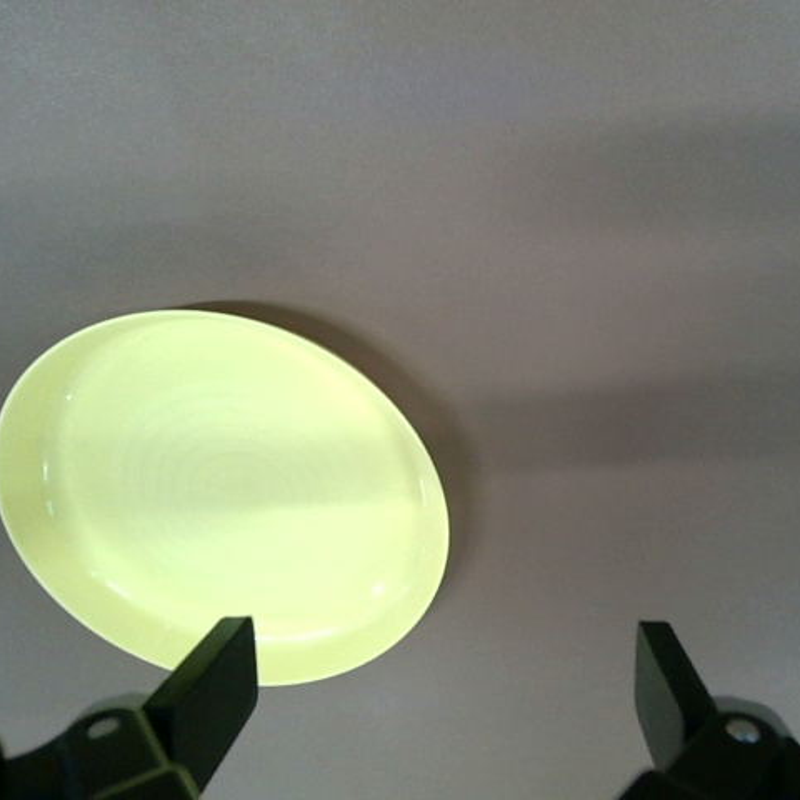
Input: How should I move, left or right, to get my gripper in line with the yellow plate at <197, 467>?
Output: left
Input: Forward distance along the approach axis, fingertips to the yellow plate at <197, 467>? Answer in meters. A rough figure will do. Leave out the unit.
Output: 0.11
